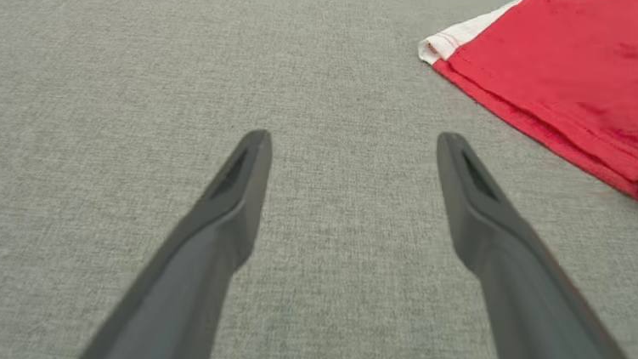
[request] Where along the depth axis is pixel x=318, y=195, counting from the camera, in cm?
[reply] Around 18.8cm.
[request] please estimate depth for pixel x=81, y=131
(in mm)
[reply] Around 203mm.
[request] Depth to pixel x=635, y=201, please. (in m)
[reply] Around 0.198m.
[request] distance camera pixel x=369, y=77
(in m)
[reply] Around 0.242m.
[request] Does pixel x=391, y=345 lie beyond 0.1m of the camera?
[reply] Yes.
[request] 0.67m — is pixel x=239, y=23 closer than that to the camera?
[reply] Yes.
